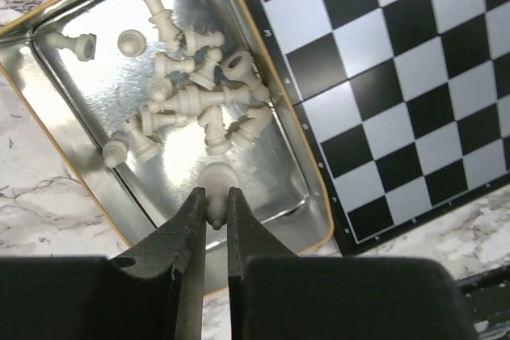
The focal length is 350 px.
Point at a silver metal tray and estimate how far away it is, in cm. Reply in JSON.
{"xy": [81, 95], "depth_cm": 21.4}
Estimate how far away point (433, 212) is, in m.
0.273
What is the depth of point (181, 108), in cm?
20.8
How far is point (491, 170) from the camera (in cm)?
26.5
